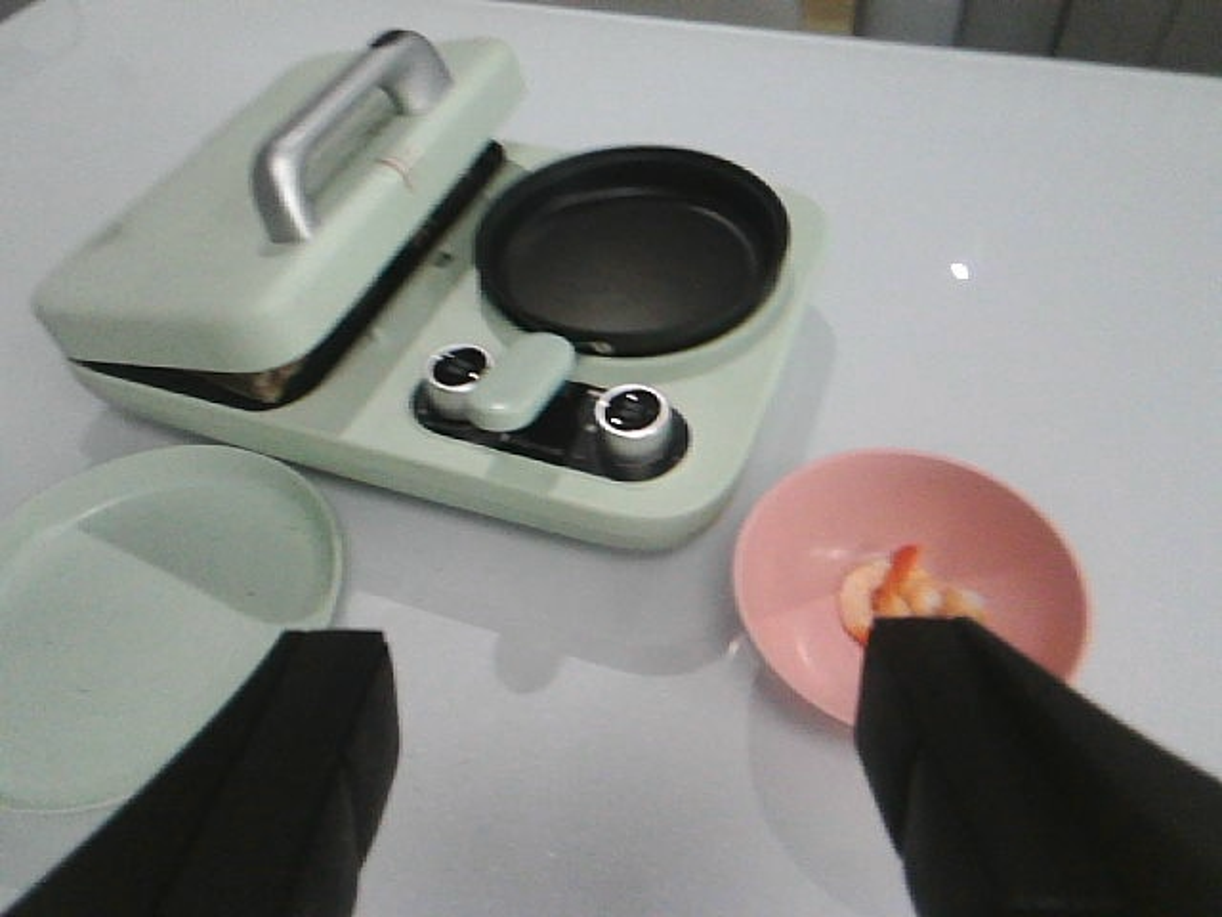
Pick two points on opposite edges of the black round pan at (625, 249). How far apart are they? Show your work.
Real span ≈ 15.8 cm
Opposite edges: (476, 251), (783, 251)
Span in the image = 783 - 476 = 307 px
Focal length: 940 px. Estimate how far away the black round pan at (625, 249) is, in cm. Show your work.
Depth = focal length * real span / span in the image = 940 * 15.8 / 307 = 48.4 cm
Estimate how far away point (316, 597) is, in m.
0.432
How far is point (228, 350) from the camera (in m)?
0.405
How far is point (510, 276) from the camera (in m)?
0.498
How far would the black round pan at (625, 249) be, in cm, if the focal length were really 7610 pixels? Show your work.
Depth = focal length * real span / span in the image = 7610 * 15.8 / 307 = 391.7 cm
